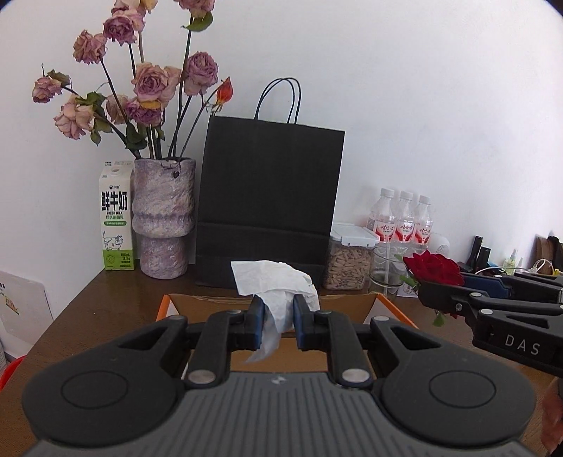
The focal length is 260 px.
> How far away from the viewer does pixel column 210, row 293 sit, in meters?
I'd estimate 0.489 meters.
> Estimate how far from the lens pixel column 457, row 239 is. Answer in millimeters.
Roughly 682 millimeters.
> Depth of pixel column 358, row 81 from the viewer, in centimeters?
I'd say 52.5 centimeters.
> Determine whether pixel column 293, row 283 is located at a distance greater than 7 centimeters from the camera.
Yes.
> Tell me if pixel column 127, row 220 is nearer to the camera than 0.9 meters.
Yes.
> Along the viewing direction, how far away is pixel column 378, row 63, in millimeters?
Somewhere near 512 millimeters.
